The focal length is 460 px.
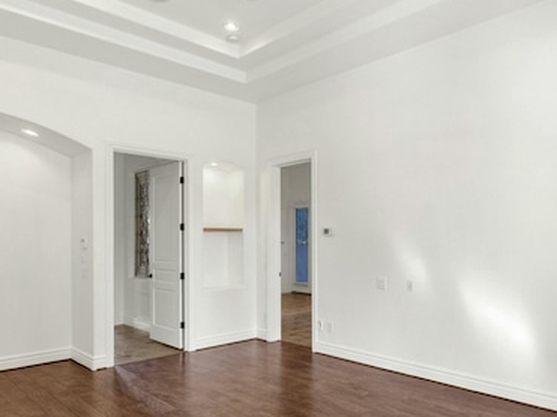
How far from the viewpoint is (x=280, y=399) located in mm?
3840

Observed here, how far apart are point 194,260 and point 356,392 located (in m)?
2.68

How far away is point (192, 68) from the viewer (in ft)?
17.2

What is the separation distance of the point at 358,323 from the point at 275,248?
1.67m

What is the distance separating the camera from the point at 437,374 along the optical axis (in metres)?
4.08

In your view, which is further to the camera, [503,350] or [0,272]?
[0,272]

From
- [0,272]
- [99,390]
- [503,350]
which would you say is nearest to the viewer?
[503,350]

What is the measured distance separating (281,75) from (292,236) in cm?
679

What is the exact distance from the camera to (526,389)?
3.43 m

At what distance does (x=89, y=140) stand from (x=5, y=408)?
262cm

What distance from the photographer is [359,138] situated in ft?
16.4

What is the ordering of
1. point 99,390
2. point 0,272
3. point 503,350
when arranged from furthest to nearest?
point 0,272 > point 99,390 > point 503,350

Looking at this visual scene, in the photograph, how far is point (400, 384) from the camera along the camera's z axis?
408cm

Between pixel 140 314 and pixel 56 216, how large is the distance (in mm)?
2235

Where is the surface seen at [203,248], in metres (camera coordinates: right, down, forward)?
(-0.96, 0.54, 6.16)

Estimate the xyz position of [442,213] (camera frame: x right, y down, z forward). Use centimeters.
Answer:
(155, 5, 415)

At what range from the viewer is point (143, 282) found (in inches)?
275

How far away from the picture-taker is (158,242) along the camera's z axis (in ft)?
20.6

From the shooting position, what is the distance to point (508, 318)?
141 inches

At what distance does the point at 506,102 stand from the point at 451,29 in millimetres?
869

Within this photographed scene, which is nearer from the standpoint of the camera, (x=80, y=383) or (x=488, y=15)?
(x=488, y=15)

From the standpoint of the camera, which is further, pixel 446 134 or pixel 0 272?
pixel 0 272

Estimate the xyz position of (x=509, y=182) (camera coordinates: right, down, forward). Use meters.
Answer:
(1.95, -0.22, 3.66)
